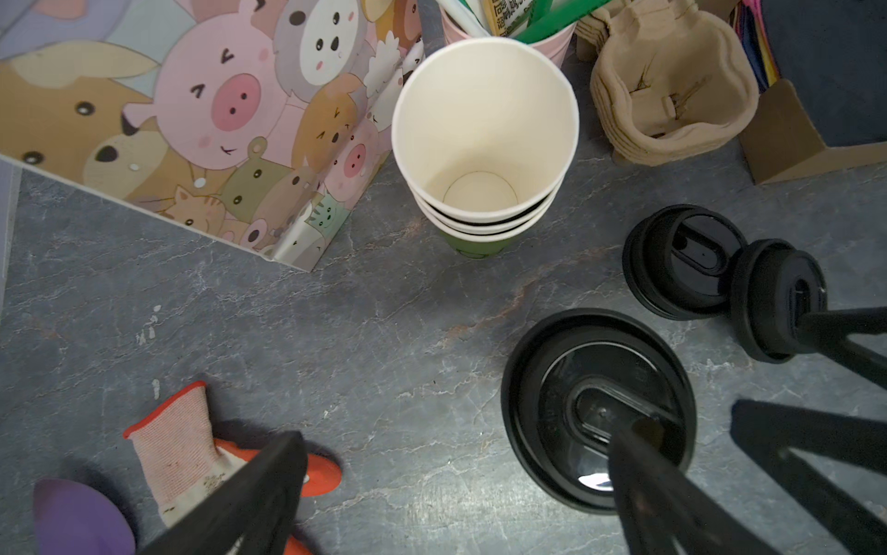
Keeping the purple scoop at x=81, y=525 fixed, does the gripper need to slide rightward to come in line with it?
Nope
If the purple scoop at x=81, y=525 were slid to the cup at x=485, y=126, which way would it move in the image, down or up?
Up
Would a 0.04 metres advance of the gripper push its fingertips past the spot where they're even with the purple scoop at x=81, y=525?
Nope
